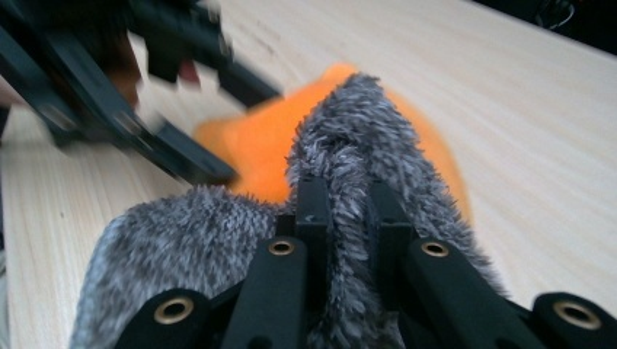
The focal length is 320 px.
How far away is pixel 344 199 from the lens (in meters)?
0.09

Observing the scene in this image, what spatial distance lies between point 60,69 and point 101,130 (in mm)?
30

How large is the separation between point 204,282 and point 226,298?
22 millimetres

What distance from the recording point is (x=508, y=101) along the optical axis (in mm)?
308

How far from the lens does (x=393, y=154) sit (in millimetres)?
100

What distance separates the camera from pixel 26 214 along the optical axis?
0.687 ft

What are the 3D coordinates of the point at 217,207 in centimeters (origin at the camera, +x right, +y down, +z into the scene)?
(-2.9, 1.1, 10.1)

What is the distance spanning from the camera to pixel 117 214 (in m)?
0.21

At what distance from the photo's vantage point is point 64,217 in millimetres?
208

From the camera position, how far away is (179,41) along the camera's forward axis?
164 millimetres

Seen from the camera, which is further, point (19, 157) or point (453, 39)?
point (453, 39)

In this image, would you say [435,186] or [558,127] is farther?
[558,127]

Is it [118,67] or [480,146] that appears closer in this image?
[118,67]

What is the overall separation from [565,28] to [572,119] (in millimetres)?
1586

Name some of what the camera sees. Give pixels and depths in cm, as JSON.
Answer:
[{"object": "grey fuzzy cloth", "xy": [182, 240], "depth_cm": 8.9}]

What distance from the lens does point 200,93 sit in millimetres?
305

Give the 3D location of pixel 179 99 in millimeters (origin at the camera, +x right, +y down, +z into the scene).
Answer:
(-121, -71, 298)

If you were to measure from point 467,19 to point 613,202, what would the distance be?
1.036 ft
